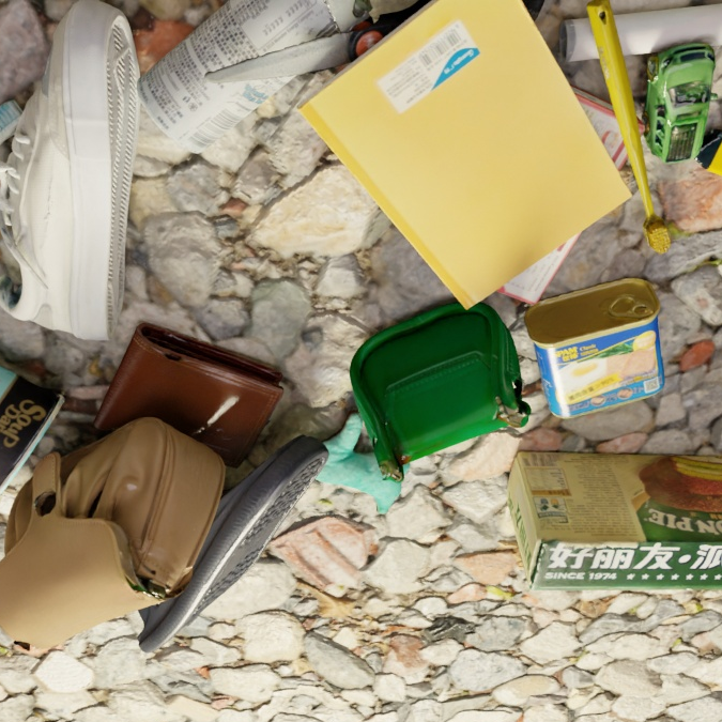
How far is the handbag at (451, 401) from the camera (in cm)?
74.3
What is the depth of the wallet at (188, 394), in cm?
77.6
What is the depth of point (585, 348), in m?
0.748
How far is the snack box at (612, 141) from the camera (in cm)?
70.3
